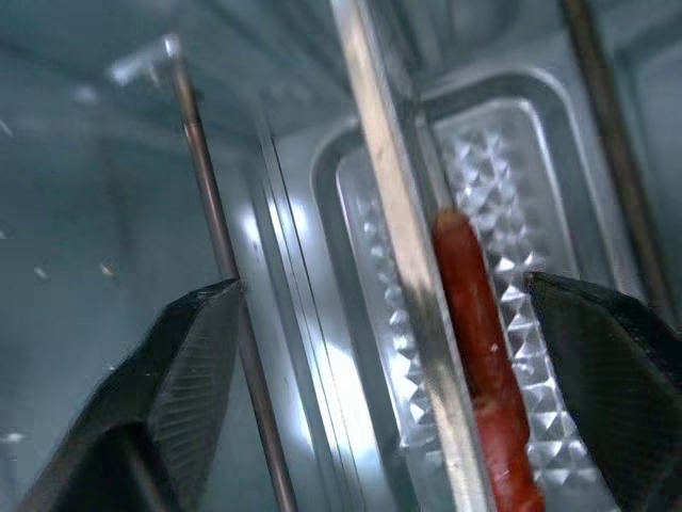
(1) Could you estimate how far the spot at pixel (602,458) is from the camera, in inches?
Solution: 2.8
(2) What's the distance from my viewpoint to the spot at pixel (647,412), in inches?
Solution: 2.5
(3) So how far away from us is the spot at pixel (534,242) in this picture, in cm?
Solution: 25.8
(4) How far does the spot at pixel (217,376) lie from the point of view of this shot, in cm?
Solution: 8.1
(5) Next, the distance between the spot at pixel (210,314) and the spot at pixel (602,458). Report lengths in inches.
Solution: 2.9
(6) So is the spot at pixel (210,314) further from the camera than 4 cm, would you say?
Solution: Yes.
